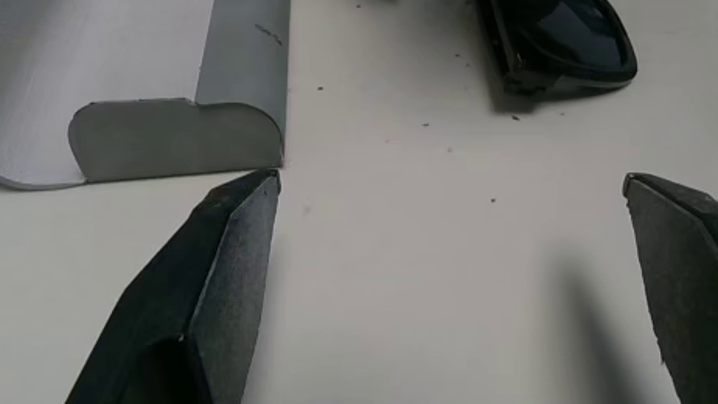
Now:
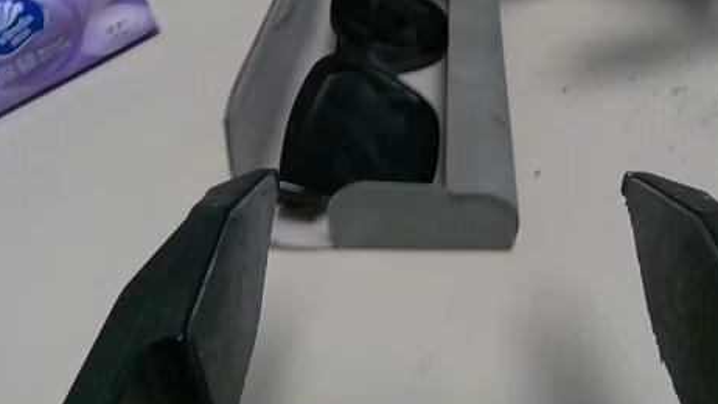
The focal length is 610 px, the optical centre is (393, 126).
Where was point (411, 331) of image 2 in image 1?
hidden
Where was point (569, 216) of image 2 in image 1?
[347, 129]
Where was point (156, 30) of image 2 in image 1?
out of view
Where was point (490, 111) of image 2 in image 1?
[256, 21]
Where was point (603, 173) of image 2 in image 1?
[387, 84]
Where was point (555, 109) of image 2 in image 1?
[345, 26]
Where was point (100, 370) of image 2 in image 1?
on the gripper
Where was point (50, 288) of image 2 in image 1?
out of view
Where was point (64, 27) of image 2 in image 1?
out of view
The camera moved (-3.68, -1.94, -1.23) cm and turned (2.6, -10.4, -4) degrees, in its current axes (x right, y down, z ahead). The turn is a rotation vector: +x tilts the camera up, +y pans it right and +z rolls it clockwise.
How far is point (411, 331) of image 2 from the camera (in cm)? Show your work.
Same point in image 1: hidden, so can't triangulate
Estimated depth ≈ 16.9 cm
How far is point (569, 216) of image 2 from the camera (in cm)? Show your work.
Same point in image 1: (347, 129)
Lens distortion: small
Corrected for the turn = (347, 129) rotated by (-2.6, 10.4, 4) degrees = (457, 157)
Disparity in x = 457 − 569 = -112 px
Pixels from centre = 457 − 393 = 64 px
Depth = (focal length × move right − pixels from centre × move ahead) ÷ disparity = (610 × (-3.68) − 64 × (-1.23)) ÷ (-112) = (-2244.8 − (-78.72)) ÷ (-112) = -2166.08 ÷ (-112) = 19.3 cm
